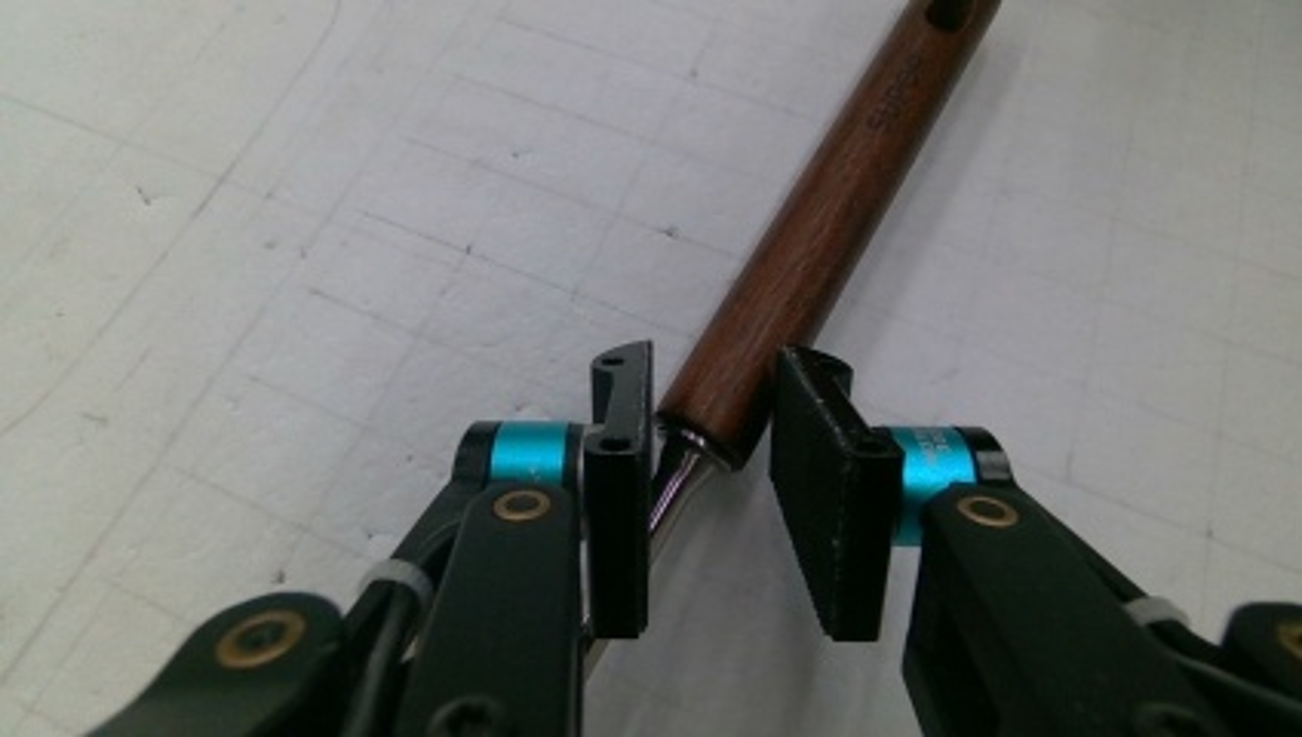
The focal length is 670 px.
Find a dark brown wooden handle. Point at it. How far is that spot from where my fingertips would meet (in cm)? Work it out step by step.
Where the fingertips would meet: pixel (708, 412), depth ≈ 11.4 cm
Dark brown wooden handle: pixel (775, 308), depth ≈ 10.0 cm
Forward = object depth − fingertip depth = 10.0 − 11.4 = -1.4 cm
Right of the fingertips ≈ 0.9 cm
Down from the fingertips ≈ -1.6 cm
Straight-line distance = √(forward² + right² + down²) = √((-1.4)² + 0.9² + (-1.6)²) = 2.3 cm
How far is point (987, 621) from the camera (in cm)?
5.4
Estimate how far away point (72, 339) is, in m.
0.125
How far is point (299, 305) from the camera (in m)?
0.128
